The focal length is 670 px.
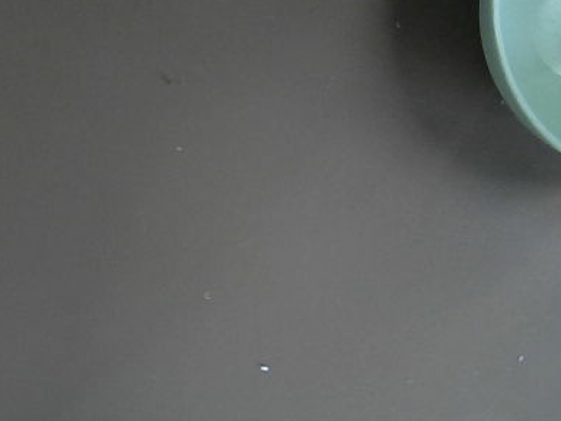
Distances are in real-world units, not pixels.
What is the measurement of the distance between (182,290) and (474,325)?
14.0cm

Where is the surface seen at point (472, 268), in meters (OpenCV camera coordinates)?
(0.092, 0.028, 0.316)

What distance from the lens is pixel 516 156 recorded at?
310 millimetres

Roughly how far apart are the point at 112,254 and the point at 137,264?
0.037 feet

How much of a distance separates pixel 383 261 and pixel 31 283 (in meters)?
0.157

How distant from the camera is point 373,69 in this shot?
0.979 ft

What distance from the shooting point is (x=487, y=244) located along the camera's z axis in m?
0.315

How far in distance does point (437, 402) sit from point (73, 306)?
17.8cm

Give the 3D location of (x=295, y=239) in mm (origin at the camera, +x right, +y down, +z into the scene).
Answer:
(7, 13, 306)

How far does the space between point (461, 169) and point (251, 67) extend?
106mm

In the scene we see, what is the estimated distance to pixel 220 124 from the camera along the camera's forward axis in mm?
296

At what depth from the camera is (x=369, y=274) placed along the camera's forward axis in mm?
312

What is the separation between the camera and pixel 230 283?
0.306m

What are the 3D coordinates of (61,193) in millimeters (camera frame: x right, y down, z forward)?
(-93, -7, 293)

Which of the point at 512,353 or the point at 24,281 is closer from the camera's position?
the point at 24,281

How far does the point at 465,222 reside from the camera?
0.313 m

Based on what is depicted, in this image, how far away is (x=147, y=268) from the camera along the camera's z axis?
0.988ft

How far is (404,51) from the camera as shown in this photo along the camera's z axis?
0.979ft

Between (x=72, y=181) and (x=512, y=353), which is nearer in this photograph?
(x=72, y=181)

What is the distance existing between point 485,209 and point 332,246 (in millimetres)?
75

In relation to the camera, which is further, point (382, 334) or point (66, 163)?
point (382, 334)
